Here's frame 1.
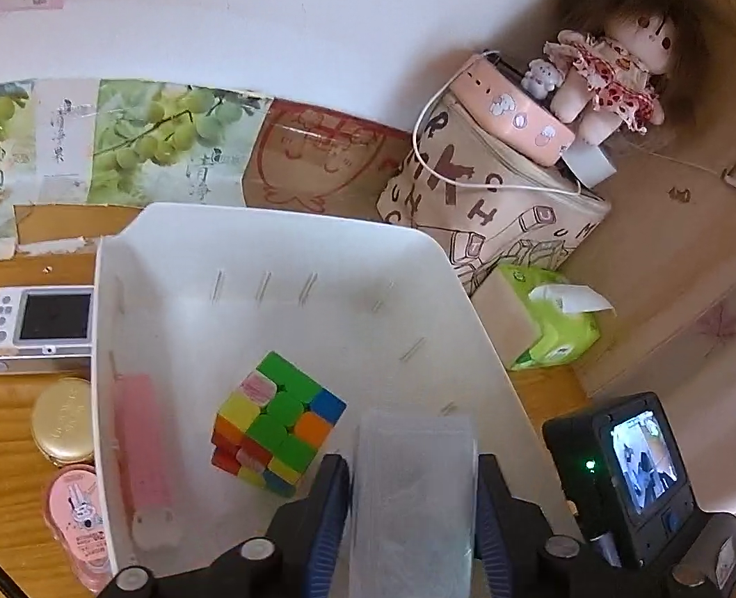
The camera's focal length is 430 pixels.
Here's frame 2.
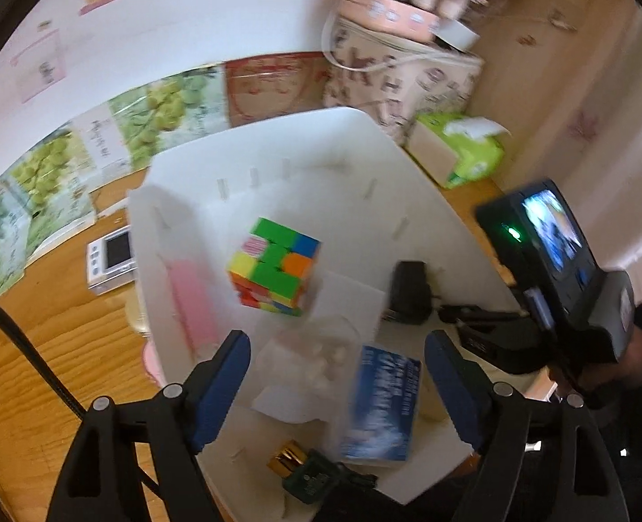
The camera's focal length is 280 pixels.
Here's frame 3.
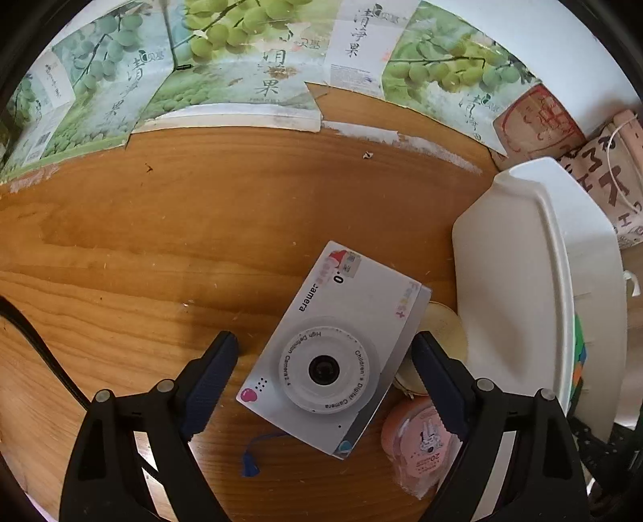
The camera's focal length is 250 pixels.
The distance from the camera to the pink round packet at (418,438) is 10.9 cm.
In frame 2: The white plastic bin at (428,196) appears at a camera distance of 23.3 cm.
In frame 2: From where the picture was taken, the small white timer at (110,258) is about 22.4 cm away.
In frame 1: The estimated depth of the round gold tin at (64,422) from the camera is 20.1 cm.
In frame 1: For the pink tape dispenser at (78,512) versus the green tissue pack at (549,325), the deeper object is the green tissue pack.
